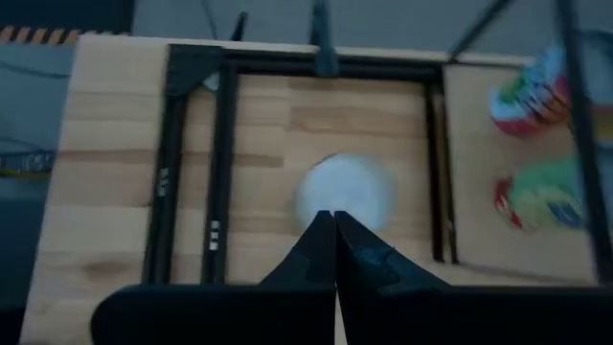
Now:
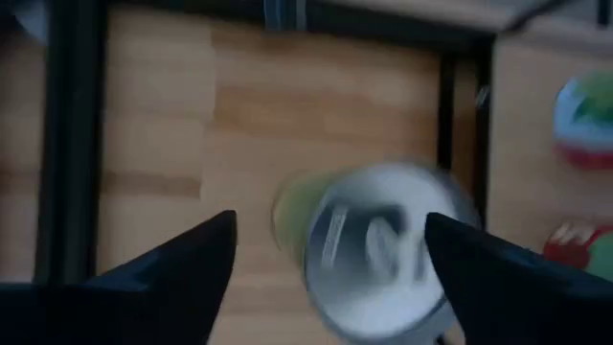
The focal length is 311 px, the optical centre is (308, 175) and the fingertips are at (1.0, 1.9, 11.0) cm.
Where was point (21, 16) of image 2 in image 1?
[206, 80]
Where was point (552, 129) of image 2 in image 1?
[490, 115]
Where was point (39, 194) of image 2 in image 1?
[210, 164]
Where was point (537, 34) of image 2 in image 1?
[467, 62]
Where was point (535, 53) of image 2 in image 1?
[469, 73]
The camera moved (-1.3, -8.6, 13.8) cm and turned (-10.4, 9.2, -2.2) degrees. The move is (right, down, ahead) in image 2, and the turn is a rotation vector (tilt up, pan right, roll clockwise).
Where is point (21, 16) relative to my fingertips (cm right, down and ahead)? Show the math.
Same point in image 1: (206, 80)
Lens distortion: small
Corrected for the turn = (206, 80) rotated by (10.4, -9.2, 2.2) degrees = (141, -2)
Disparity in x = 141 - 21 = 120 px
Pixels from centre = 141 - 308 = -167 px
Depth = (focal length * move right - pixels from centre * move ahead) / disparity = (311 * (-1.3) - (-167) * 13.8) / 120 = (-404.3 - (-2304.6)) / 120 = 1900.3 / 120 = 15.8 cm
Right of the camera = (x - centre x) * depth / focal length = (21 - 308) * 15.8 / 311 = -14.6 cm
Down from the camera = (y - centre y) * depth / focal length = (16 - 175) * 15.8 / 311 = -8.1 cm
From the fingertips = (right, down, depth) - fingertips = (-14.6, -8.1, 15.8) - (1.0, 1.9, 11.0) = (-15.6, -10.0, 4.8) cm
Between the fingers? no
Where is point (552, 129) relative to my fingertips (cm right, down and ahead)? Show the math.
Same point in image 1: (490, 115)
Lens distortion: small
Corrected for the turn = (490, 115) rotated by (10.4, -9.2, 2.2) degrees = (438, 67)
Disparity in x = 438 - 552 = -114 px
Pixels from centre = 438 - 308 = 130 px
Depth = (focal length * move right - pixels from centre * move ahead) / disparity = (311 * (-1.3) - 130 * 13.8) / (-114) = (-404.3 - 1794) / (-114) = -2198.3 / (-114) = 19.3 cm
Right of the camera ≈ 15.4 cm
Down from the camera ≈ -2.8 cm
From the fingertips = (right, down, depth) - fingertips = (15.4, -2.8, 19.3) - (1.0, 1.9, 11.0) = (14.4, -4.7, 8.3) cm
Between the fingers? no
